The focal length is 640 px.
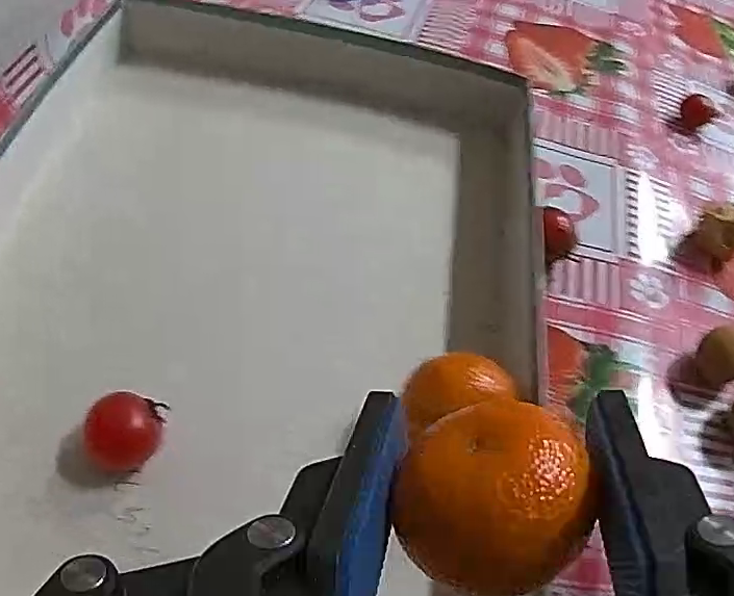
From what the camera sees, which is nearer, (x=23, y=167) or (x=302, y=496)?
(x=302, y=496)

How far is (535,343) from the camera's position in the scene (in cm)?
20.4

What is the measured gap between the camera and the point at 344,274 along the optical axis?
24.1 centimetres

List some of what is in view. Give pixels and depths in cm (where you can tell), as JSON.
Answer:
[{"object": "mandarin", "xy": [458, 389]}, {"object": "cherry tomato", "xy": [122, 428], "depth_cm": 17.5}]

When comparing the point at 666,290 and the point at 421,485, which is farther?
the point at 666,290

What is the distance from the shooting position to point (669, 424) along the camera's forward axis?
0.222m

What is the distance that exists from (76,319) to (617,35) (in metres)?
0.371

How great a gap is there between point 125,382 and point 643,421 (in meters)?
0.185

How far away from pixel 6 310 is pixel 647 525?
8.61 inches

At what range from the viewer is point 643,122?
0.332 metres

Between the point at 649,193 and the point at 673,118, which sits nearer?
the point at 649,193

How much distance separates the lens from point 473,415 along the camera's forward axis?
0.102 metres

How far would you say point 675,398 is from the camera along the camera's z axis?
228 mm

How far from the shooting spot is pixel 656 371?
0.771 ft

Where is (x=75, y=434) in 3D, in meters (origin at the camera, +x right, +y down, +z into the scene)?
(-0.096, 0.045, 0.190)

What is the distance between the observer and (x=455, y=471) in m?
0.095

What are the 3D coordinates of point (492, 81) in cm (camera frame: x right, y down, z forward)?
(5.7, -10.1, 28.3)

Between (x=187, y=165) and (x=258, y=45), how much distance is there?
0.074 m
